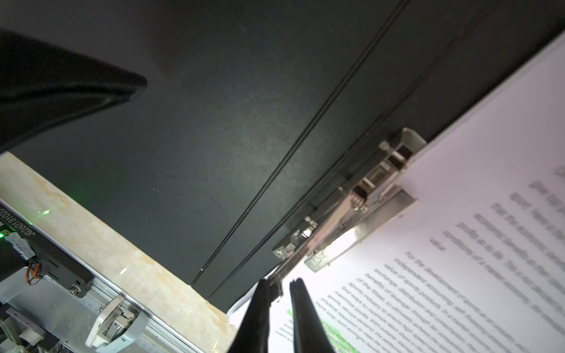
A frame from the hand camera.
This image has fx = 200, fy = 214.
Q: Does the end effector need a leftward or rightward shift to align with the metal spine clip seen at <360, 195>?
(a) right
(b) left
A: a
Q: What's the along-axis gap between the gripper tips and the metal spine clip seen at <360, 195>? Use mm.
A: 13 millimetres
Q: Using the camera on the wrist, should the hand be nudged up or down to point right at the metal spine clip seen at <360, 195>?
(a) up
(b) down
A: a
